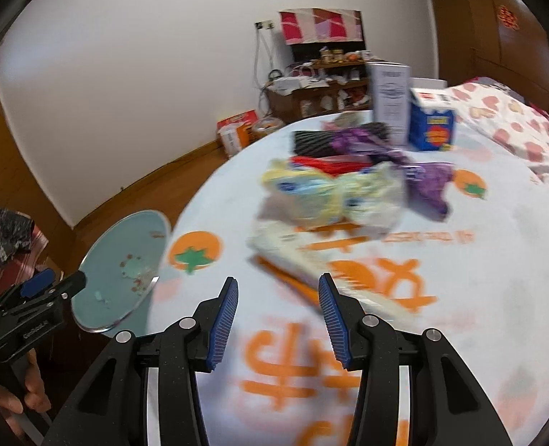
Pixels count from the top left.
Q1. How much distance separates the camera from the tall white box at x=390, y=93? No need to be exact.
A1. about 0.25 m

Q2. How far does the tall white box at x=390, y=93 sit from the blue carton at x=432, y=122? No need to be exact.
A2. about 0.08 m

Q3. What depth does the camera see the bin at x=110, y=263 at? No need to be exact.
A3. about 0.34 m

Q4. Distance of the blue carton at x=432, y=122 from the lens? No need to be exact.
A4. about 0.24 m

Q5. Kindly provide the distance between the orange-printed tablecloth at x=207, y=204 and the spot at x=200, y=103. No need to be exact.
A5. about 1.84 m

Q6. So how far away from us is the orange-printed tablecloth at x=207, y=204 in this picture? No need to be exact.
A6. about 0.28 m

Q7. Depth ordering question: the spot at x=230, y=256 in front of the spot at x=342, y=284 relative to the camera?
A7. no

